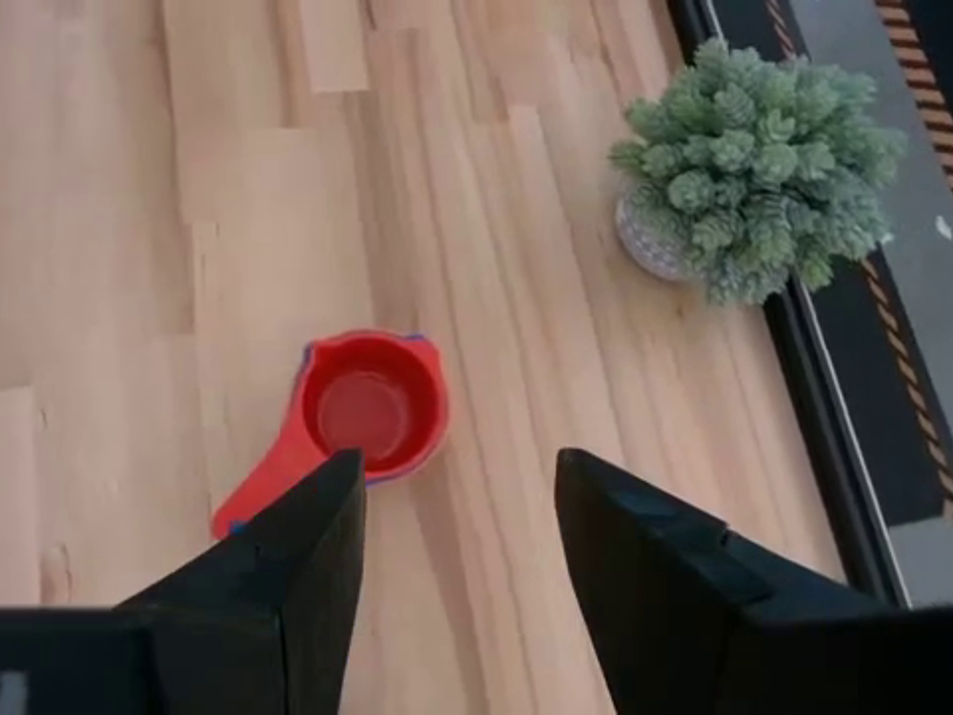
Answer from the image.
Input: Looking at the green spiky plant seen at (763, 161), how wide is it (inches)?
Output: 6.0 in
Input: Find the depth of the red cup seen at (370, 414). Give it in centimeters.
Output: 38.3 cm
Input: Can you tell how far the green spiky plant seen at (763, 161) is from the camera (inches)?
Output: 12.7 in
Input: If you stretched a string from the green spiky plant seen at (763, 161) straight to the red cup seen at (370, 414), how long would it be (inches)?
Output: 9.8 in
